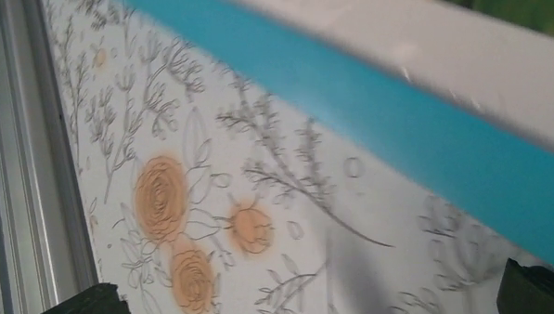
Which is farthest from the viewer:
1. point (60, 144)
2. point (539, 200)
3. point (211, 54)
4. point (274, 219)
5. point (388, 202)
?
point (60, 144)

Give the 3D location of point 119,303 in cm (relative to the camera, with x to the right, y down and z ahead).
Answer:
(-3.7, 3.4, 9.5)

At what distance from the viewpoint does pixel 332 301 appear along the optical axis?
125 mm

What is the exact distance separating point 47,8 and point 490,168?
29.3 cm

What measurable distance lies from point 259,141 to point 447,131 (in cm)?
7.1

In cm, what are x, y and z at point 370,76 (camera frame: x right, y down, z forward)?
(2.8, -2.4, 11.6)

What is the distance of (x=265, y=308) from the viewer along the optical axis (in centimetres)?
14.2

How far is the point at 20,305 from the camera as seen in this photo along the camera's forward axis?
0.258 meters

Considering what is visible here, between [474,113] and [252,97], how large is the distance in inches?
3.24

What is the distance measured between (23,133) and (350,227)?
0.248 m

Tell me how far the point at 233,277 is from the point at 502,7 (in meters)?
0.124

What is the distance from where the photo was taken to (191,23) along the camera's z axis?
0.171 metres

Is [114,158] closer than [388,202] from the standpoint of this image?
No

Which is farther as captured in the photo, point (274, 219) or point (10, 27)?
point (10, 27)

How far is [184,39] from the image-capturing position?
0.581 feet

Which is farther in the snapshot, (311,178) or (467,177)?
(311,178)

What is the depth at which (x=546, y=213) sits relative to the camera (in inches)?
3.28

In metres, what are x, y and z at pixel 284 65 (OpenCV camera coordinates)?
(0.003, -0.031, 0.138)

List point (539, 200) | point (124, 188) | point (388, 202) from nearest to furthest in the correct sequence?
point (539, 200), point (388, 202), point (124, 188)

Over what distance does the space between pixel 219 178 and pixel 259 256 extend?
36 millimetres

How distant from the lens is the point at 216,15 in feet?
0.528

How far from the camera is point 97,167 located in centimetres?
22.2

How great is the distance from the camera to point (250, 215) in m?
0.150
